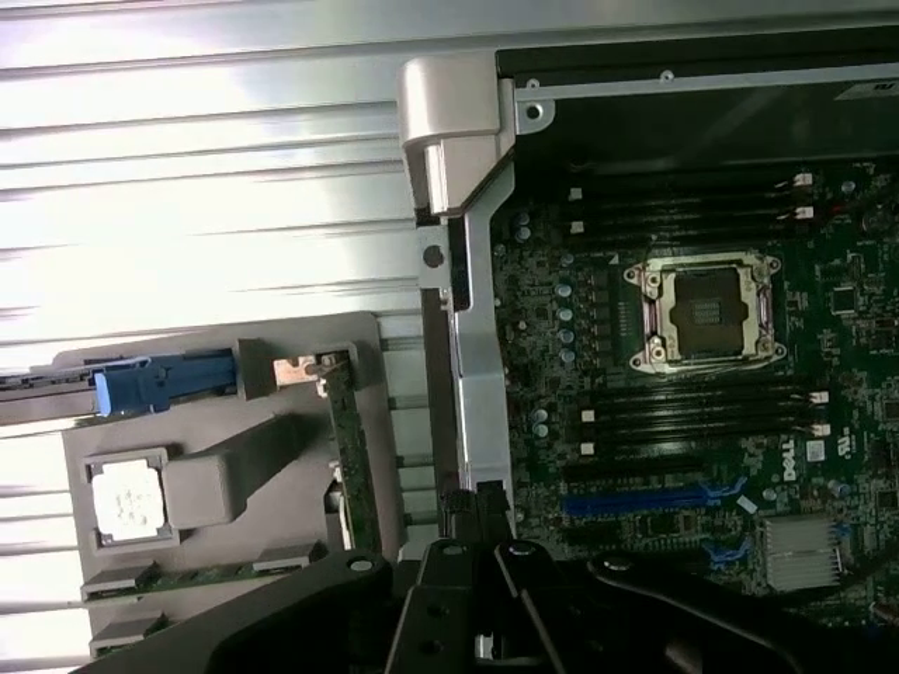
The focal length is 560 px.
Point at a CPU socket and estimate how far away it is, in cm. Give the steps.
Pixel: (707, 302)
Edge pixels: (643, 317), (771, 308)
Apparent span = √((771 - 643)² + (317 - 308)²) = 128 px
True span ≈ 8.3 cm
Distance from the camera = focal length × true span / apparent span = 560 × 8.3 / 128 = 36.3 cm
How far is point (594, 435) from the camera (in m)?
0.346
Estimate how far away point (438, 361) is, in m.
0.354
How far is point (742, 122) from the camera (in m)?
0.278
